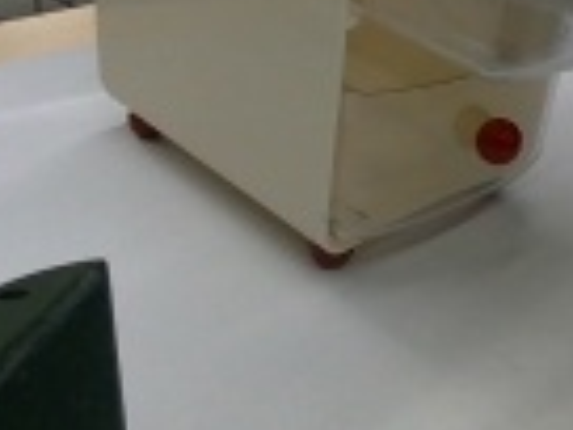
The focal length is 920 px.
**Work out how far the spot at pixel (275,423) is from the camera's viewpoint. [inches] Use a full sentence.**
The range from the camera to the spot at pixel (275,423) is 11.3 inches.

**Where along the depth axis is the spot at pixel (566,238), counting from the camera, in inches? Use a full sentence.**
Seen from the camera, the spot at pixel (566,238) lies at a depth of 15.2 inches.

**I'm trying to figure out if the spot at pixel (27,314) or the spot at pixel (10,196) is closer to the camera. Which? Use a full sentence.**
Of the spot at pixel (27,314) and the spot at pixel (10,196), the one in front from the camera's view is the spot at pixel (27,314).

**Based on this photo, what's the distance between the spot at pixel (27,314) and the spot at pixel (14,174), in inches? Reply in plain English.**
Straight-line distance, the spot at pixel (27,314) to the spot at pixel (14,174): 13.2 inches.

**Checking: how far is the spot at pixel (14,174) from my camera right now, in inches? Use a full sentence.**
The spot at pixel (14,174) is at a depth of 16.0 inches.

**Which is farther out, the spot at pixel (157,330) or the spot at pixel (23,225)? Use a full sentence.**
Of the pair the spot at pixel (157,330) and the spot at pixel (23,225), the one farther out is the spot at pixel (23,225).

